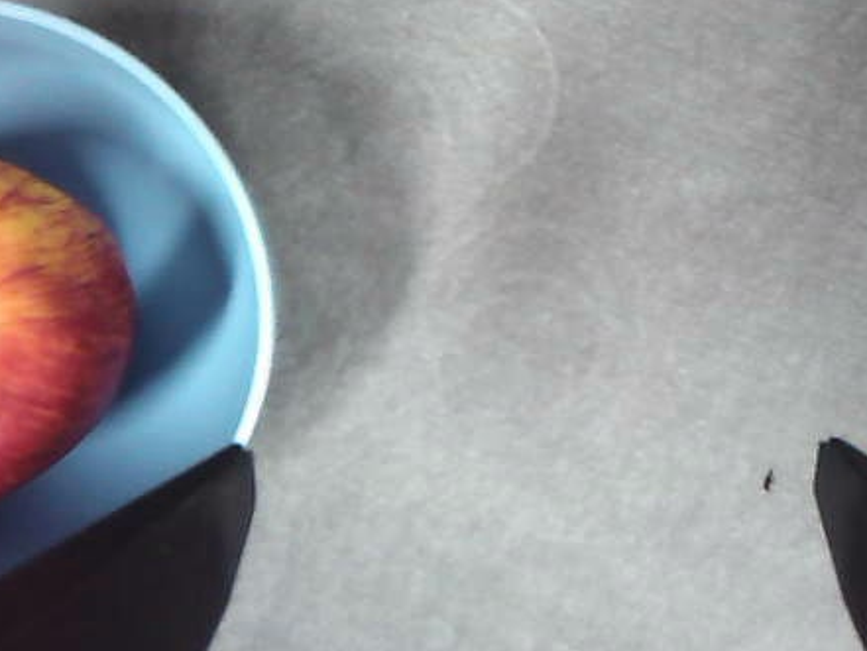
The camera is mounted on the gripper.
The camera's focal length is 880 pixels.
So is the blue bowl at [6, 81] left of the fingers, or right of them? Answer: left
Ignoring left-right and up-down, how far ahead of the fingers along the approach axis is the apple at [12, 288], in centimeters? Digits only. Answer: 4.4
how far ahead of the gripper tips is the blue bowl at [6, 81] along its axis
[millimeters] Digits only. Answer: 94
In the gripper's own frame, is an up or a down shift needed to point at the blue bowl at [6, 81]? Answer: up
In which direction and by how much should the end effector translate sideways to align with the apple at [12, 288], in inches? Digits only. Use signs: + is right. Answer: -3.7
